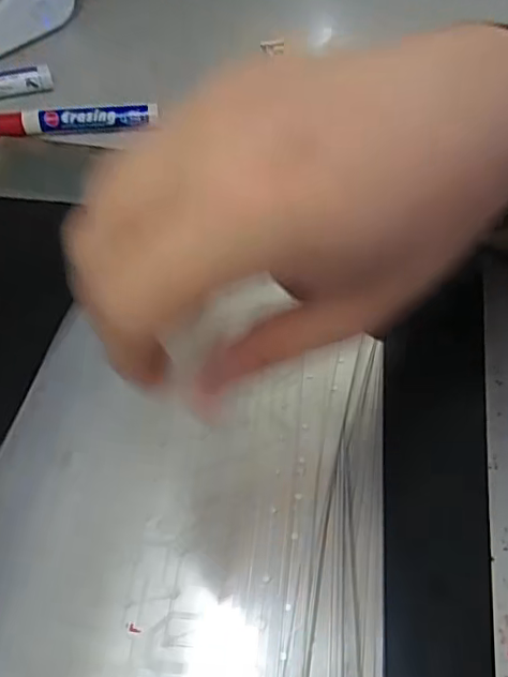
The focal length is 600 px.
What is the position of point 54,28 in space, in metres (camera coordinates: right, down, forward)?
(-0.172, -0.262, 0.577)

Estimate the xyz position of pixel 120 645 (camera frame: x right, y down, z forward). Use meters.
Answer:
(-0.052, 0.120, 0.220)

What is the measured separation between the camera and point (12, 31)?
0.552m

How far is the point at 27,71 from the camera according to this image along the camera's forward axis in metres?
0.517

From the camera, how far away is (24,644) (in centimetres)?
21.2

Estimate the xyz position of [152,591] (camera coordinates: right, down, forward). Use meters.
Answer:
(-0.041, 0.104, 0.233)

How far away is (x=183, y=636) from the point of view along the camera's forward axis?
21.9cm

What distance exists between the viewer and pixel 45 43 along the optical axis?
571 mm

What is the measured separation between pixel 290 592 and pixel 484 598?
9.2 cm

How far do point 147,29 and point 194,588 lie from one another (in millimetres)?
573

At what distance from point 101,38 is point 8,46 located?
0.310 ft

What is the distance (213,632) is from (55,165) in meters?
0.377

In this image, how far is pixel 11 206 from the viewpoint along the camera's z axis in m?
0.450

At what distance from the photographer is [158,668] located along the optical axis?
0.212m

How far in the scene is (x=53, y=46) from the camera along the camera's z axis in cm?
58.0

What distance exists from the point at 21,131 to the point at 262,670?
0.424 meters

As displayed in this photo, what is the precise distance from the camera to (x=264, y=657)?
21.2 centimetres

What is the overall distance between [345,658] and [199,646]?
59mm
